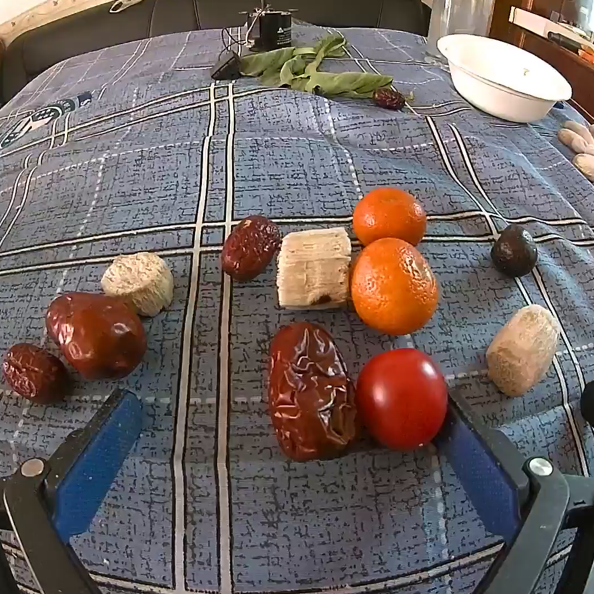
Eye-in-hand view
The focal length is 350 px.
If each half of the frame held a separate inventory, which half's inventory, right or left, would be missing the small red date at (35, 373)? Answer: Right.
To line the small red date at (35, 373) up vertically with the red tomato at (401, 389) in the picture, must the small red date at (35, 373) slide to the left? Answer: No.
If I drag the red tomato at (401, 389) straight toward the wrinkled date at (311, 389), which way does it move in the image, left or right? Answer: Left.
